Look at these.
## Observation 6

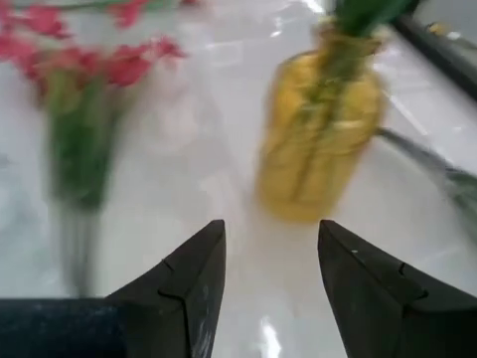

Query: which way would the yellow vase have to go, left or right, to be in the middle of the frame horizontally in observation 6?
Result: Left
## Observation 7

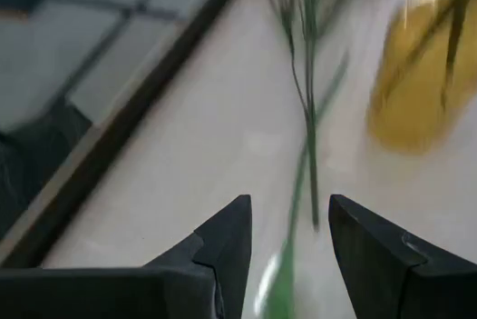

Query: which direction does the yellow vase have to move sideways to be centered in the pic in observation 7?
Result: Left
